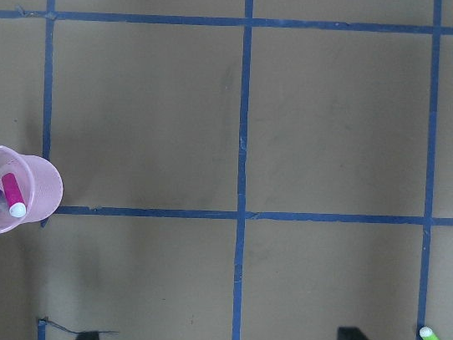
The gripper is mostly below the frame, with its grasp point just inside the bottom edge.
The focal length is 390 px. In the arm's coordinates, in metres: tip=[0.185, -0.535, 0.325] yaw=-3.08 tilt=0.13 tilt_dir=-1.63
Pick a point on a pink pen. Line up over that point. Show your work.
Pink pen: pixel (13, 195)
Where the gripper would land: (194, 249)
Offset right in the image ≈ -0.181 m
Offset up in the image ≈ 0.068 m
Image right, in the arm's axes = (cos(yaw), sin(yaw)) = (cos(-3.08), sin(-3.08)) = (-0.998, -0.062)
Image up, in the arm's axes = (-sin(yaw), cos(yaw)) = (0.062, -0.998)
Move = offset right × image right + offset up × image up = -0.181 × (-0.998, -0.062) + 0.068 × (0.062, -0.998) = (0.185, -0.057) m
Target = tip + move = (0.185, -0.535) + (0.185, -0.057) = (0.370, -0.592) m
Distance to move = √(0.185² + (-0.057)²) = 0.194 m
Lined up to begin with (within 0.02 m)? 0.194 ≥ 0.02, so no
